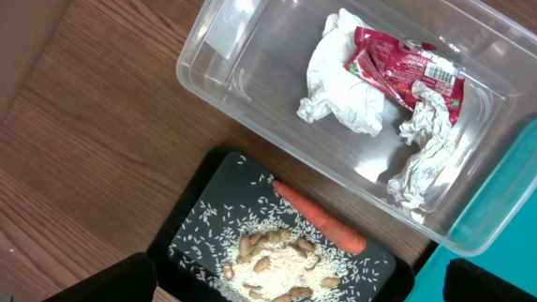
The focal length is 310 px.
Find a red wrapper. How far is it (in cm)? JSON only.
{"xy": [390, 63], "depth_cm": 30.8}
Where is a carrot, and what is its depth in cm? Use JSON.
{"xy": [344, 236], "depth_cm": 34.4}
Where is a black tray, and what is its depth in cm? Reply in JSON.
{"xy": [228, 167], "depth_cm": 37.3}
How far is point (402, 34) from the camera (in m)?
0.343
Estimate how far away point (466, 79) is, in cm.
34.5
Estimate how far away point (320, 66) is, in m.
0.327
